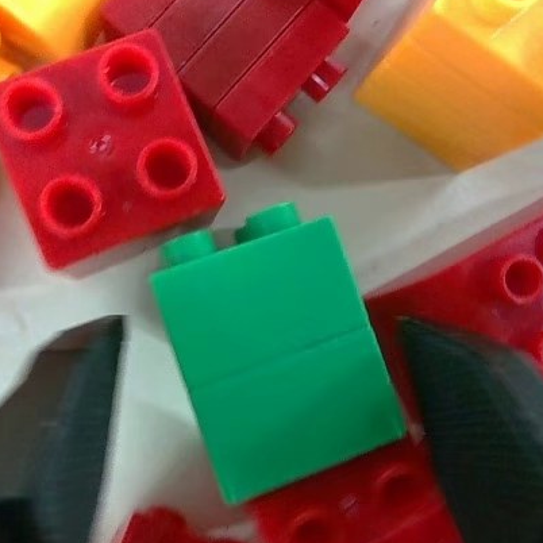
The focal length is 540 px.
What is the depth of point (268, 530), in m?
0.089
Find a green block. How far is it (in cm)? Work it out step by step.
Pixel: (281, 422)
Endpoints: (209, 449), (390, 382)
Size in pixels = √((390 - 209)² + (449 - 382)²) = 193 px
Physical size ≈ 3.1 cm
Depth = focal length × physical size / size in pixels = 540 × 3.1 / 193 = 8.7 cm
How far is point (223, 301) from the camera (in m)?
0.088
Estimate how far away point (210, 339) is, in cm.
8.8
